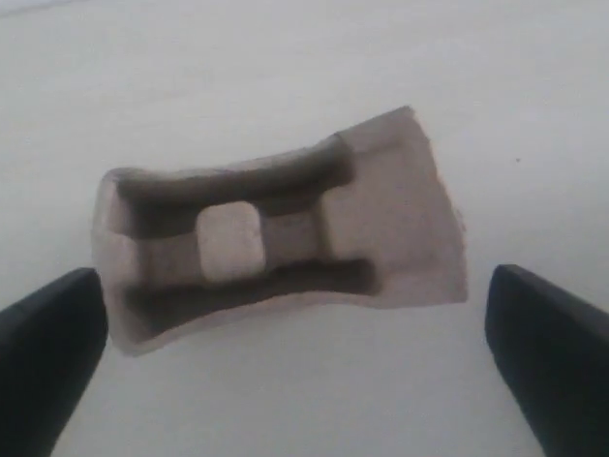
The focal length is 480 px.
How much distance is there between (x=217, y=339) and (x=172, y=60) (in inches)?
5.61

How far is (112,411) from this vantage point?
203 mm

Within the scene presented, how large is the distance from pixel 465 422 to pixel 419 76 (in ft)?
0.55

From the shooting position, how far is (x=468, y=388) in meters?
0.21

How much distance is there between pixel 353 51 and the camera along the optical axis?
251mm

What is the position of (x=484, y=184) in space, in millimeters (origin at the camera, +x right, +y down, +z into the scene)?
(89, -22, 236)

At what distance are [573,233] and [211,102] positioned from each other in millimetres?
189

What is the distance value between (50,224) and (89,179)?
2.6 cm

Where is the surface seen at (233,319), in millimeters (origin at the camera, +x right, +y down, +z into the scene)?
(-32, 41, 214)

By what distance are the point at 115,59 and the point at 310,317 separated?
163 mm

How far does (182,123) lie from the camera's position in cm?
23.6

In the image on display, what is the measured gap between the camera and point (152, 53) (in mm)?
245

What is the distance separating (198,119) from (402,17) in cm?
12.4

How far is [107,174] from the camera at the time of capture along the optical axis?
0.22 meters

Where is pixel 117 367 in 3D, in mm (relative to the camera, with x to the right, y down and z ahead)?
(-80, 59, 207)

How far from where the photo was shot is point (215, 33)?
24.9 centimetres

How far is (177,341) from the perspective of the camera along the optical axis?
211mm

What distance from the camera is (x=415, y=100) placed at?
246mm
